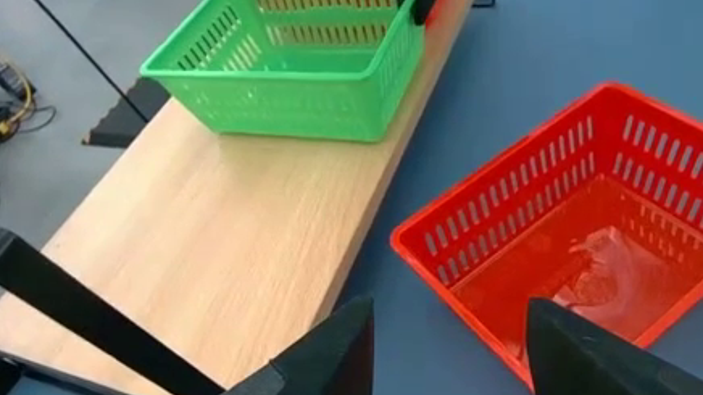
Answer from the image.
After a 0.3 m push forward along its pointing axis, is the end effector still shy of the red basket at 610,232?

No.

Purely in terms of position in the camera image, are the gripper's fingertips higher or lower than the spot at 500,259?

The gripper's fingertips are lower in the camera image.

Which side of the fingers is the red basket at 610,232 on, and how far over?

Roughly 10.4 cm to the right for the red basket at 610,232.

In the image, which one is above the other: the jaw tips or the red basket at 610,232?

The red basket at 610,232 appears above the jaw tips in the image.

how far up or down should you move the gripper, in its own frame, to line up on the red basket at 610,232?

The up/down move of the end effector in its own frame that lines it up with the red basket at 610,232 is 4.1 cm down.

